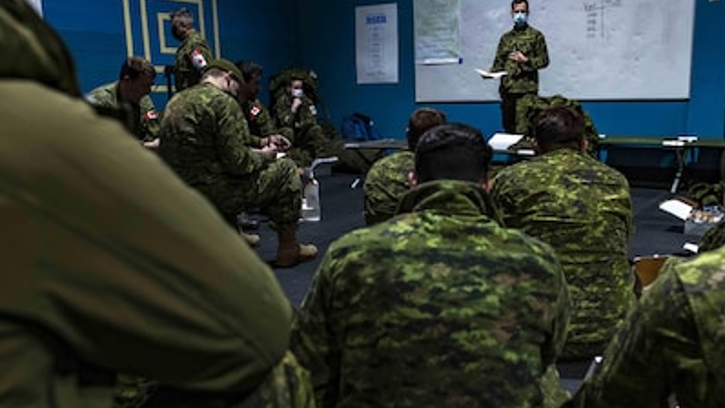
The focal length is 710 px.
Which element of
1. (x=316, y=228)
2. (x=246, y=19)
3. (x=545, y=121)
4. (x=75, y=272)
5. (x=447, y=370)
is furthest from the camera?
(x=246, y=19)

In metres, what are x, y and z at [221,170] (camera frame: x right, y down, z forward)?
(-0.77, -0.18, 3.94)

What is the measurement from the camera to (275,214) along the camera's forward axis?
419 centimetres

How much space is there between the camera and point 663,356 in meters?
1.15

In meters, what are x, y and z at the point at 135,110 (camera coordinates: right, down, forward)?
(-1.46, -0.60, 4.68)

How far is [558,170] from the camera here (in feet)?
7.81

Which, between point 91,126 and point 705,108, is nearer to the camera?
point 91,126

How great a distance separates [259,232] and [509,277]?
4.06 m

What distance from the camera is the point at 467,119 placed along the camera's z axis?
25.6 feet

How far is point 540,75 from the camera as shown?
285 inches

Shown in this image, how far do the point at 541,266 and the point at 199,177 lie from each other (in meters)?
2.88

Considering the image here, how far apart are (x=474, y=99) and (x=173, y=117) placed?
4.54 m

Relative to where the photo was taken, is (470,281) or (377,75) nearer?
(470,281)

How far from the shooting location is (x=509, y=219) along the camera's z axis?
2.46 metres

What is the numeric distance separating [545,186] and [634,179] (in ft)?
15.8

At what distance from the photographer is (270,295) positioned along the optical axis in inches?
26.5

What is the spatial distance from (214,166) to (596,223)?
7.42 ft

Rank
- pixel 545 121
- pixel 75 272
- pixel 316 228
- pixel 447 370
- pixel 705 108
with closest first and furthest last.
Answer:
pixel 75 272
pixel 447 370
pixel 545 121
pixel 316 228
pixel 705 108

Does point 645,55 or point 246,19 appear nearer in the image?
point 645,55

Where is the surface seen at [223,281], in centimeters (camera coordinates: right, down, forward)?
(-12, 7, 62)

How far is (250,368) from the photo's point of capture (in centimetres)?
67

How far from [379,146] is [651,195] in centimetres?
263

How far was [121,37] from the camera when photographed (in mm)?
6786
